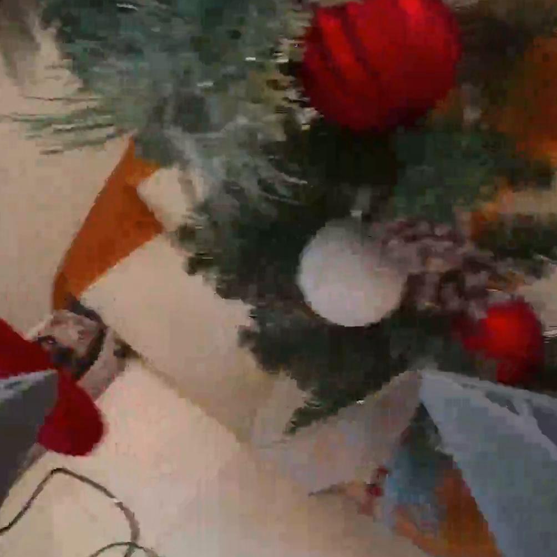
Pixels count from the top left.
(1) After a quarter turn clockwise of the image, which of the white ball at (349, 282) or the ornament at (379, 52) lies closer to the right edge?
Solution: The ornament
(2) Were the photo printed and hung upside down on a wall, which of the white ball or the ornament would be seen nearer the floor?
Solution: The ornament
